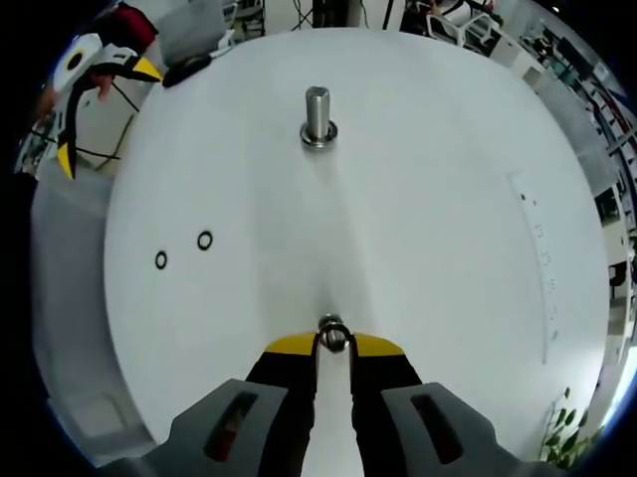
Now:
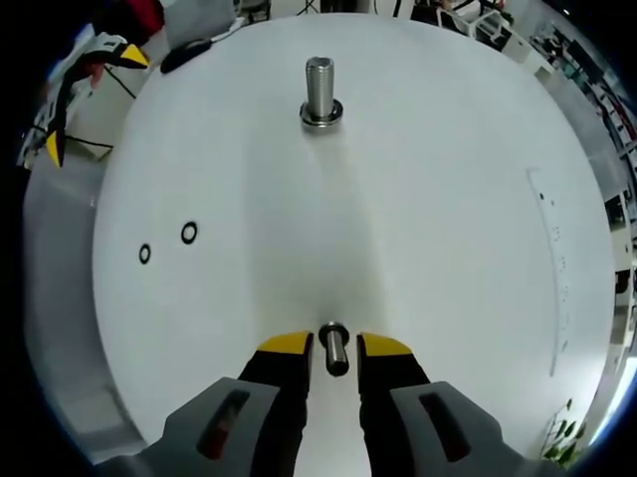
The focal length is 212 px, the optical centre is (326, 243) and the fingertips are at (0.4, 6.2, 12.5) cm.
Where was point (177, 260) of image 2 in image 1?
[191, 267]
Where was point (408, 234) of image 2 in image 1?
[394, 238]
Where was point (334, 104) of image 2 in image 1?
[330, 126]
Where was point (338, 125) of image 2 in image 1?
[334, 144]
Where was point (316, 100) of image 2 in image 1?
[314, 124]
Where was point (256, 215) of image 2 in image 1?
[263, 224]
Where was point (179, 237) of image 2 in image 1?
[195, 244]
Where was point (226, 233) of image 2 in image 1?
[237, 240]
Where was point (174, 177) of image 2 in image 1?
[184, 190]
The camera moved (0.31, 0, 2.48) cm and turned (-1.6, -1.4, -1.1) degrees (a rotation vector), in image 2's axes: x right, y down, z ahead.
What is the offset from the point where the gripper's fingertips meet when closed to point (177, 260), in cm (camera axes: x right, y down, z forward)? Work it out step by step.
Match in image 1: (191, 267)
Lens distortion: too large to triangulate
Depth ≈ 14.3 cm
Right of the camera ≈ -12.3 cm
Down from the camera ≈ 1.4 cm
Offset = (right, down, depth) - fingertips = (-12.3, 1.4, 14.3) - (0.4, 6.2, 12.5) = (-12.7, -4.8, 1.8) cm
Is that point where the fingertips would close? no
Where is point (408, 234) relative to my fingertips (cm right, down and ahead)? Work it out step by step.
Match in image 1: (394, 238)
Lens distortion: small
With the camera's turn undone = (394, 238) rotated by (1.6, 1.4, 1.1) degrees = (400, 233)
Parallax in x = 400 - 408 = -8 px, too small to triangulate
Depth ≈ 14.7 cm
Right of the camera ≈ 6.0 cm
Down from the camera ≈ -0.7 cm
Offset = (right, down, depth) - fingertips = (6.0, -0.7, 14.7) - (0.4, 6.2, 12.5) = (5.6, -6.9, 2.2) cm
Is that point where the fingertips would close? no
